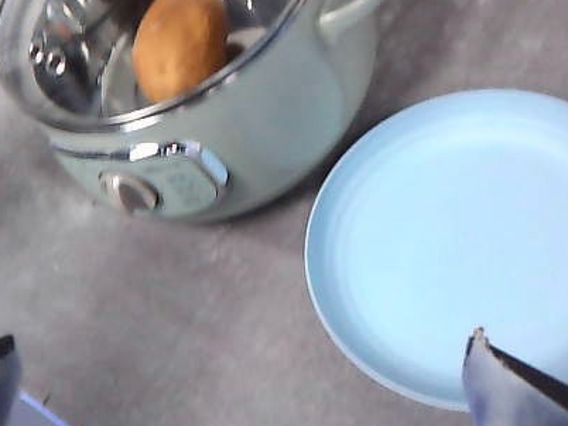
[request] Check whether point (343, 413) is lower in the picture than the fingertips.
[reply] Yes.
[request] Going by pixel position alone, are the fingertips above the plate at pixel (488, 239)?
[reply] No.
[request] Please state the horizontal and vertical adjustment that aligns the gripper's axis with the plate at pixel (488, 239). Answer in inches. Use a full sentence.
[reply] The in-plane displacement from the gripper axis to the plate at pixel (488, 239) amounts to 5.9 in right and 2.9 in down.
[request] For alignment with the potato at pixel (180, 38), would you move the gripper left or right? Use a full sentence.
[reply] To grasp the potato at pixel (180, 38), the jaws have to slide left.
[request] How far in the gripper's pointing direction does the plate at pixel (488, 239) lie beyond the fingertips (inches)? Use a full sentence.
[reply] Along where the gripper points, the separation between its tips and the plate at pixel (488, 239) is 9.6 in.
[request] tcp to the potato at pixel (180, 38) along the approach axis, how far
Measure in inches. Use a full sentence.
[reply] The axial distance from the jaws to the potato at pixel (180, 38) is 12.9 in.
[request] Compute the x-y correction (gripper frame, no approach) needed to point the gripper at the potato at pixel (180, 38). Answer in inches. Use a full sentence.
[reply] The alignment correction needed for the potato at pixel (180, 38) in the gripper's frame is 1.7 in left and 1.5 in up.
